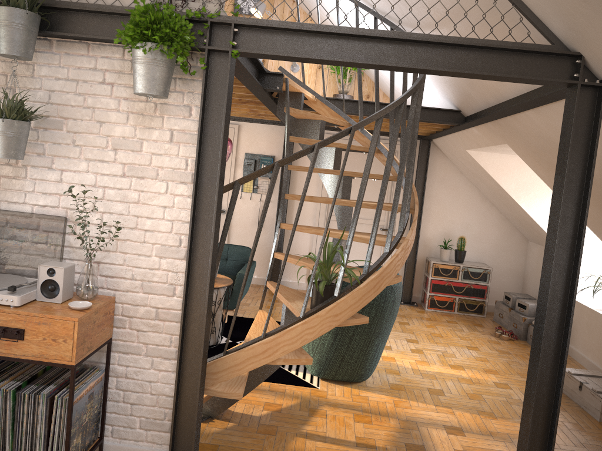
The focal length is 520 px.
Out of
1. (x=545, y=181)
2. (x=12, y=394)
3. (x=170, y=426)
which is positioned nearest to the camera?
(x=12, y=394)

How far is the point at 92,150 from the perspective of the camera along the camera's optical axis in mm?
2885

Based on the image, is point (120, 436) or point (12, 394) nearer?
point (12, 394)

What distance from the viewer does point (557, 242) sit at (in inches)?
105

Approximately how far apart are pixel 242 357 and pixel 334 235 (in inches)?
46.7

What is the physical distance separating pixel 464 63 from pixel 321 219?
4978mm

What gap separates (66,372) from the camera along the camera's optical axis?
9.18ft

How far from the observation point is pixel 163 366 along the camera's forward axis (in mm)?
2939

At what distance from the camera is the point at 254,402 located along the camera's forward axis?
3.90 m

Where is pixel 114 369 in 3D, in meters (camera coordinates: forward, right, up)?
(2.96, -1.06, -0.94)

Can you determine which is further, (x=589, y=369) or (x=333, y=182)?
(x=589, y=369)

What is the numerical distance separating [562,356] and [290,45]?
218cm

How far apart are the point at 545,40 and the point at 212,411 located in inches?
122

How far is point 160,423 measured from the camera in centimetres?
296

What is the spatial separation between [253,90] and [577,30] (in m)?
2.36

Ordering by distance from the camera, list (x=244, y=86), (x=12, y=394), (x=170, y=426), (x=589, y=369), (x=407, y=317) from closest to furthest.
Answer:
(x=12, y=394), (x=170, y=426), (x=244, y=86), (x=589, y=369), (x=407, y=317)

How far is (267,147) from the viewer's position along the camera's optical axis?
298 inches

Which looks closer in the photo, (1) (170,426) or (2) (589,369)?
(1) (170,426)

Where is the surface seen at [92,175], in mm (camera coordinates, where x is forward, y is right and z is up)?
(2894, -1158, 156)

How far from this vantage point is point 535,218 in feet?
20.2

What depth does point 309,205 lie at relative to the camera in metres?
7.58

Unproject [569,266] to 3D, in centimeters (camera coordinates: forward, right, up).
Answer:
(273, 141, -33)

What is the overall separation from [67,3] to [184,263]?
5.07 feet
